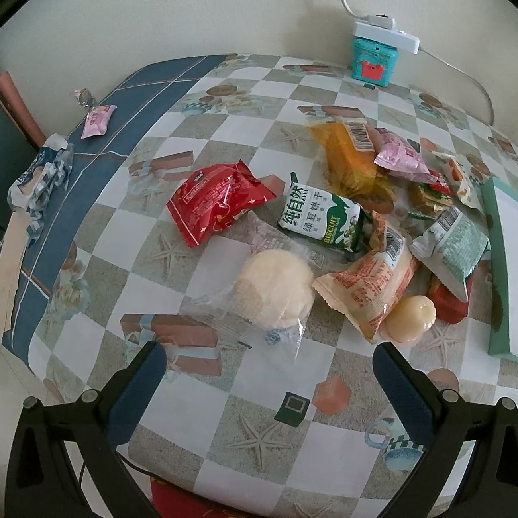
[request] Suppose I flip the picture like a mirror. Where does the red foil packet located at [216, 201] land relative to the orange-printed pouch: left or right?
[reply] right
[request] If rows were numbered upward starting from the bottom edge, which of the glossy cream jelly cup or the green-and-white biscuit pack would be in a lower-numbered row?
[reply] the glossy cream jelly cup
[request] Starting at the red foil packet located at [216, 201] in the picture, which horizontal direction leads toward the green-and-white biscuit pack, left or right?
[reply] right
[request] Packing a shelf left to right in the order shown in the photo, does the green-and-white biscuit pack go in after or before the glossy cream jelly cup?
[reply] before
